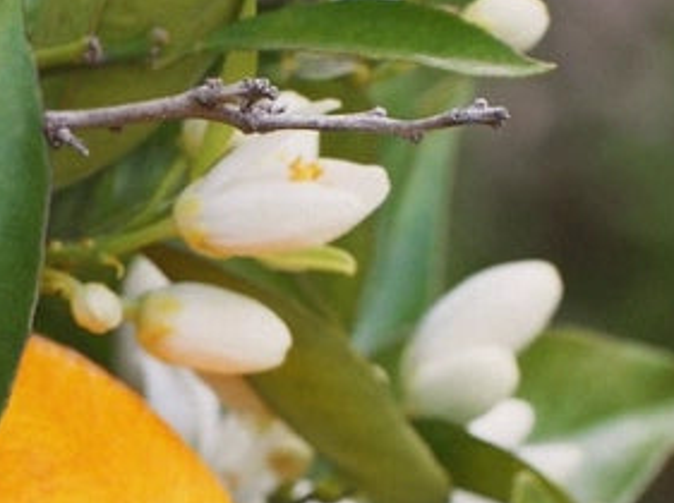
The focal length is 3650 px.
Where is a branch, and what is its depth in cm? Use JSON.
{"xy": [250, 113], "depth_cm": 39.3}
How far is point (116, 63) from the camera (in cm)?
42.5
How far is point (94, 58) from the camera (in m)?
0.418
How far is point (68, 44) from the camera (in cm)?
42.6
